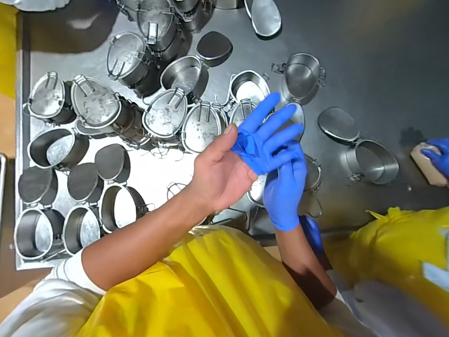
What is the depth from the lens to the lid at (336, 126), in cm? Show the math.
Opposite edges: (319, 114), (359, 136)
Real size parallel to the image plane ≈ 16.6 cm
Size in the image = √((359 - 319)² + (136 - 114)²) = 46 px
Focal length ≈ 210 px
Depth = focal length · real size / size in the image = 210 · 16.6 / 46 = 75.8 cm
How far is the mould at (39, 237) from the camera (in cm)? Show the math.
Opposite edges: (36, 209), (36, 259)
Real size parallel to the image plane ≈ 17.5 cm
Size in the image = 259 - 209 = 50 px
Depth = focal length · real size / size in the image = 210 · 17.5 / 50 = 73.5 cm
